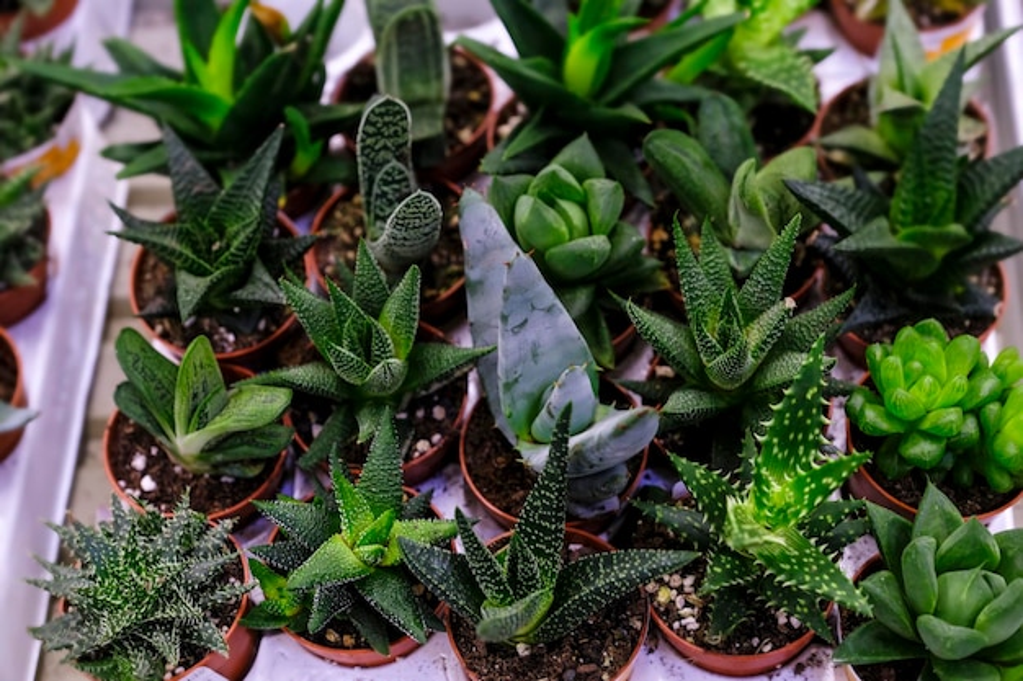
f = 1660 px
the surface at (7, 459)/the small spiky cactus at pixel (773, 516) farther from lens ... surface at (7, 459)
range the small spiky cactus at pixel (773, 516) to the brown plastic pot at pixel (214, 516) (inches) ... 6.6
Distance (the rosette of pointed leaves at pixel (541, 366), the surface at (131, 458)) (inches) ... 5.7
the brown plastic pot at pixel (214, 516) distance from lens (inches) ... 19.5
the surface at (7, 459)–the surface at (347, 330) distance (inches) ... 5.6
the rosette of pointed leaves at pixel (541, 366) camera range (inches) ... 17.9
